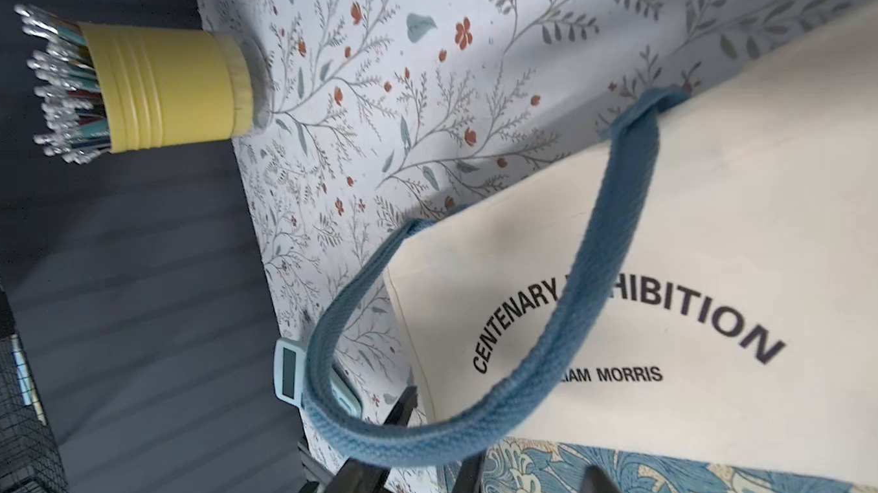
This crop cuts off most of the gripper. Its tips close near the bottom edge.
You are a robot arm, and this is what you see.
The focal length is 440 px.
**Question:** Are your fingers closer to the cloth at (461,6) or the canvas bag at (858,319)?
**Answer:** Looks like the canvas bag.

